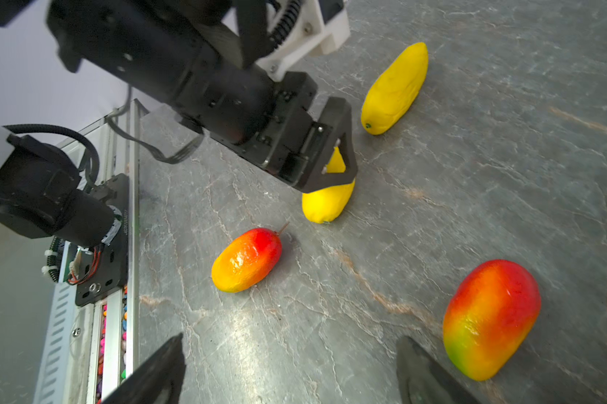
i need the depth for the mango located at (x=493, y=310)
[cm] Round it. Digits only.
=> 16
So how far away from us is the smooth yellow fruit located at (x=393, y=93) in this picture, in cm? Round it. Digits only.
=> 28
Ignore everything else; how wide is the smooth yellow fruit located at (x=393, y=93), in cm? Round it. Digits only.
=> 5
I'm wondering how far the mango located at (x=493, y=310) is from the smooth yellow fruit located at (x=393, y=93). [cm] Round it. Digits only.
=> 22
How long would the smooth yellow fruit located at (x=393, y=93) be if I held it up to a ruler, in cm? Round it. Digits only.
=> 12
